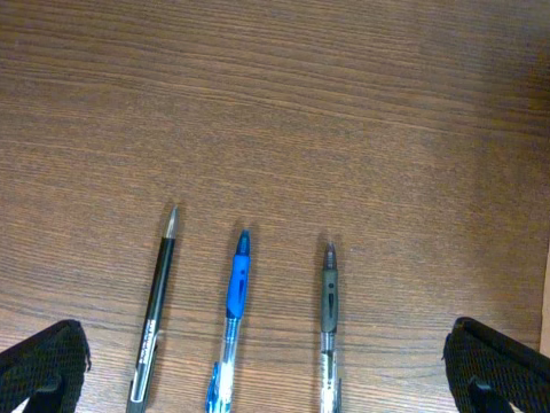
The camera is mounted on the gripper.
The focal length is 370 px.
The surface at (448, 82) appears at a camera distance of 258 millimetres.
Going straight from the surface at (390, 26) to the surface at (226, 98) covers 125 millimetres.
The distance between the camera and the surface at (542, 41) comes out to 260 millimetres.
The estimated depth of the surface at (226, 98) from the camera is 258 millimetres.
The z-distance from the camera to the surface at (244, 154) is 256 millimetres.
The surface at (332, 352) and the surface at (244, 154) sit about 145 millimetres from each other.
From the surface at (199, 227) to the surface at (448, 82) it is 199 millimetres.
